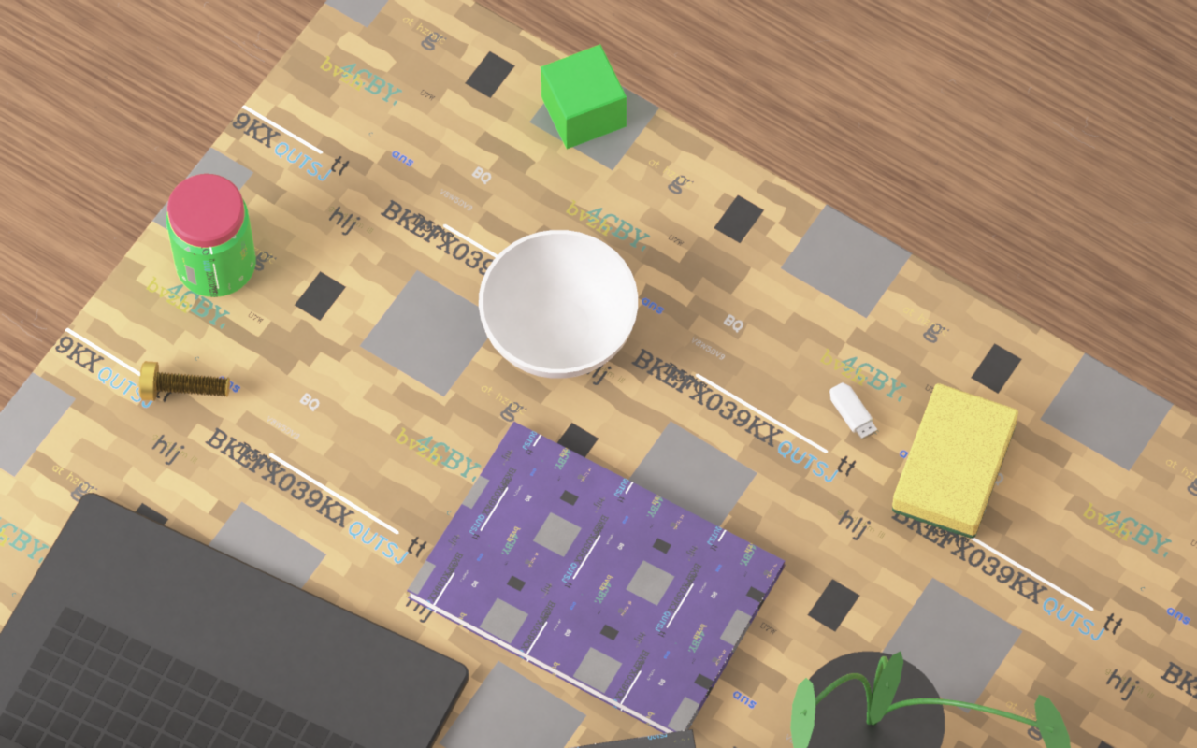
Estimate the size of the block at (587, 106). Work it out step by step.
Real span ≈ 6.9 cm
Edges: (568, 56), (599, 136)
Apparent span = √((599 − 568)² + (136 − 56)²) = 86 px
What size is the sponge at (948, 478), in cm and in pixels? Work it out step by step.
Real span ≈ 10.8 cm
Edges: (931, 525), (978, 397)
Apparent span = √((978 − 931)² + (525 − 397)²) = 136 px
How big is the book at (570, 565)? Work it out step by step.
Real span ≈ 23.7 cm
Edges: (459, 507), (733, 651)
Apparent span = √((733 − 459)² + (651 − 507)²) = 310 px
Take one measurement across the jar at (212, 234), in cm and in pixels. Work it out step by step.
Real span ≈ 6.2 cm
Edges: (170, 241), (250, 228)
Apparent span = √((250 − 170)² + (241 − 228)²) = 81 px
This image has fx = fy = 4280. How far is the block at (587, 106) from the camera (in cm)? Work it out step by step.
Depth = focal length × real span / apparent span = 4280 × 6.9 / 86 = 343.4 cm
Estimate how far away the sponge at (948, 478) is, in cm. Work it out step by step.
Depth = focal length × real span / apparent span = 4280 × 10.8 / 136 = 339.9 cm
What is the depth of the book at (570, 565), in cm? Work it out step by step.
Depth = focal length × real span / apparent span = 4280 × 23.7 / 310 = 327.2 cm
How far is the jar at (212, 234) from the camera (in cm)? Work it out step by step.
Depth = focal length × real span / apparent span = 4280 × 6.2 / 81 = 327.6 cm
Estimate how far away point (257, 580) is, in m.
3.23
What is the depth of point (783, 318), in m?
3.34
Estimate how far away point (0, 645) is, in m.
3.21
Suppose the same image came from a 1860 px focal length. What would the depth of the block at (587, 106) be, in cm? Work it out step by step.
Depth = focal length × real span / apparent span = 1860 × 6.9 / 86 = 149.2 cm
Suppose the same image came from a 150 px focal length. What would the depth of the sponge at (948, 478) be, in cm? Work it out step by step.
Depth = focal length × real span / apparent span = 150 × 10.8 / 136 = 11.9 cm
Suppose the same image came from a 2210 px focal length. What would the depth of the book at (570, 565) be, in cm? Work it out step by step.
Depth = focal length × real span / apparent span = 2210 × 23.7 / 310 = 169.0 cm
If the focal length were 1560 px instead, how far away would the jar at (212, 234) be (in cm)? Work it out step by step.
Depth = focal length × real span / apparent span = 1560 × 6.2 / 81 = 119.4 cm
